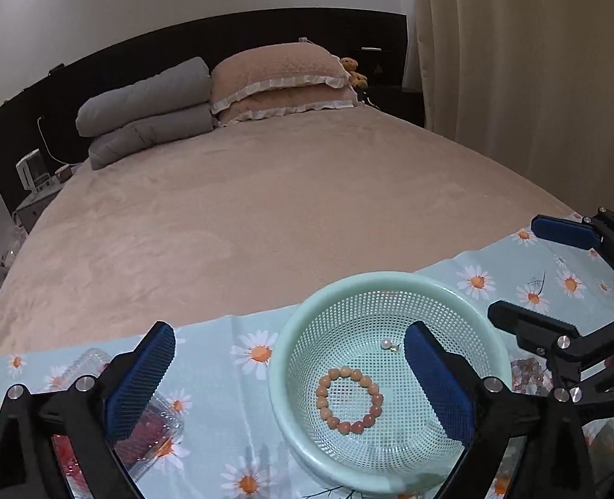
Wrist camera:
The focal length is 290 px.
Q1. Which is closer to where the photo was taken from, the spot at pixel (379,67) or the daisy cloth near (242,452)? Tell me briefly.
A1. The daisy cloth near (242,452) is closest.

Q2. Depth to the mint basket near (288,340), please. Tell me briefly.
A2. The mint basket near (288,340) sits about 9.2 inches away.

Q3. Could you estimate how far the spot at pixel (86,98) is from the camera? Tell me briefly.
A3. I'd estimate 42.6 inches.

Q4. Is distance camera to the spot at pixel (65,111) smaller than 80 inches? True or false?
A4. true

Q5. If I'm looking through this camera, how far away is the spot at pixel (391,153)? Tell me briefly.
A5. The spot at pixel (391,153) sits about 28.8 inches away.

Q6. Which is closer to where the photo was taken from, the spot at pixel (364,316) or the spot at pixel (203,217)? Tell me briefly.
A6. The spot at pixel (364,316) is the nearer one.

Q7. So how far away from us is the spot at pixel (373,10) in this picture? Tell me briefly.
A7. Estimated at 53.3 inches.

